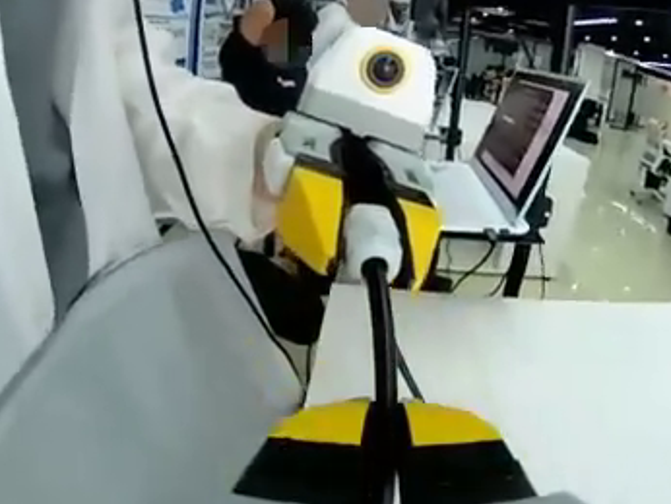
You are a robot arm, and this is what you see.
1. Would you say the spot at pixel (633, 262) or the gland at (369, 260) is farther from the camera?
The spot at pixel (633, 262) sits farther back.
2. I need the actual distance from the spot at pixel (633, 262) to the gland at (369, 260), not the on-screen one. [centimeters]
About 304.4 cm, straight-line.
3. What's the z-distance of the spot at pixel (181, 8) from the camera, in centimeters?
Looks like 195.3 cm.
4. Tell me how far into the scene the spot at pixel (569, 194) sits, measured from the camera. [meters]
1.815 m from the camera.
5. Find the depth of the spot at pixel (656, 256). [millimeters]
The camera is 2422 mm from the spot at pixel (656, 256).
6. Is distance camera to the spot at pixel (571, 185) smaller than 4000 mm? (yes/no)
yes
